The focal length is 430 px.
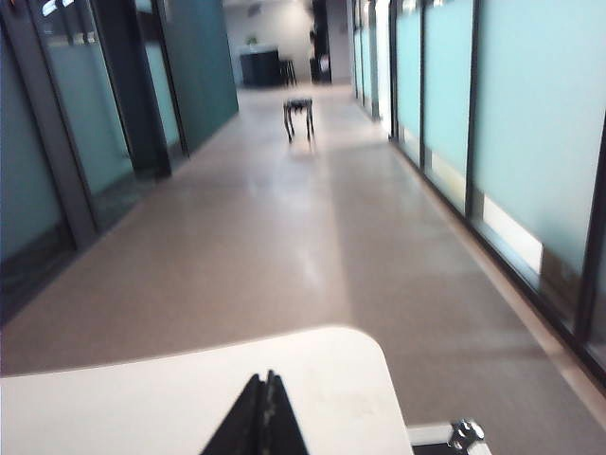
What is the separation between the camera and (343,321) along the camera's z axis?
5.647 ft

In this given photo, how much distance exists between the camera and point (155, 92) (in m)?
3.951

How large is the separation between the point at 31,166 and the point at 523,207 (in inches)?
92.33

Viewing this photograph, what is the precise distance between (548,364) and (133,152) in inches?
128.86

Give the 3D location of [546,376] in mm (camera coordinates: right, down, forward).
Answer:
(746, 472, 1355)

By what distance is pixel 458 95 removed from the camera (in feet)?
7.801

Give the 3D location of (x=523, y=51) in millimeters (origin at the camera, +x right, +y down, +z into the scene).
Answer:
(806, -655, 1625)

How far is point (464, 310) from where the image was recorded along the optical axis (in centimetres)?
172.0

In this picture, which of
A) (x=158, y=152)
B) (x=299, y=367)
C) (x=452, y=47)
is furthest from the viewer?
(x=158, y=152)

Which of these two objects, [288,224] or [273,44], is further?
[273,44]

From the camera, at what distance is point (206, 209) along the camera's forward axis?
3138mm

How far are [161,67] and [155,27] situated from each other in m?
0.358

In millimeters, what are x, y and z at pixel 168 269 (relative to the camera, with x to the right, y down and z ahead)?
(-752, 233, 2308)

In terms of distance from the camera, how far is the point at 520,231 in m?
1.940

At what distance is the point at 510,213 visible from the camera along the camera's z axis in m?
1.875

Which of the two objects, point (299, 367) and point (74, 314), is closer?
point (299, 367)

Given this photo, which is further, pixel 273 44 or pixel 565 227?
pixel 273 44

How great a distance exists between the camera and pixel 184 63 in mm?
4668

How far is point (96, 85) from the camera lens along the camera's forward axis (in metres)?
2.936

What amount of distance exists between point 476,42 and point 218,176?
253.5 centimetres

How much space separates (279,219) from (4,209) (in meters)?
1.480

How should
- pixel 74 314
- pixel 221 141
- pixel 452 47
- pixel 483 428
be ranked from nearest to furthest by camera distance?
pixel 483 428 → pixel 74 314 → pixel 452 47 → pixel 221 141

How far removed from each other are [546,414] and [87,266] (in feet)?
7.543
